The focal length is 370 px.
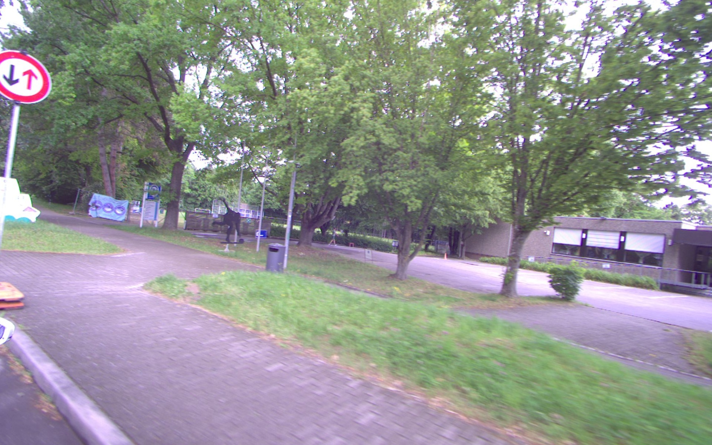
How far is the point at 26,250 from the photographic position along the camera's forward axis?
953 centimetres

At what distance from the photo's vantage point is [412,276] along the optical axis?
1766 cm

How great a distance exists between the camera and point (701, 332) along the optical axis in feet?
34.9

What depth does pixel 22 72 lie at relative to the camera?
4.50 m

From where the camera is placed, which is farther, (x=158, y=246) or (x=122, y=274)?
(x=158, y=246)

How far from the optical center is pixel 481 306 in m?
11.1

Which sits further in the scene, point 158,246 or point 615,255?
point 615,255

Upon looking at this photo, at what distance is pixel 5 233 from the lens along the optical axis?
11.6m

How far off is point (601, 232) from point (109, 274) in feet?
101

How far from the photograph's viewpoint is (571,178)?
9.54m

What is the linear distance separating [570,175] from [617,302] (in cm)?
850

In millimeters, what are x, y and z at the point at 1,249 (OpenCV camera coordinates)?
(-8908, 396, 9144)

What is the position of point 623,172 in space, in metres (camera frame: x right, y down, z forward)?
(7.29, -1.57, 10.02)

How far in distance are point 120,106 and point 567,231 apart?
3168 centimetres

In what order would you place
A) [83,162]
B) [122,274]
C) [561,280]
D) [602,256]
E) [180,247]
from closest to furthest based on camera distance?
[122,274] → [561,280] → [180,247] → [602,256] → [83,162]

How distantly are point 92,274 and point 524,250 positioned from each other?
495 inches

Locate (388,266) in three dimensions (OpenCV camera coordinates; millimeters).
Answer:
(1800, 1861, 21004)

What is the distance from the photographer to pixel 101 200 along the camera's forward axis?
29446mm

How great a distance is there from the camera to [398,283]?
45.5ft

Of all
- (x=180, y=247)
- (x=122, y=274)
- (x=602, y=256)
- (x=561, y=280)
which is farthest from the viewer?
(x=602, y=256)

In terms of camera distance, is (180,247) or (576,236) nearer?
(180,247)

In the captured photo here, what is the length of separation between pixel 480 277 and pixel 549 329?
37.6ft

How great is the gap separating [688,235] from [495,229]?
14466 mm
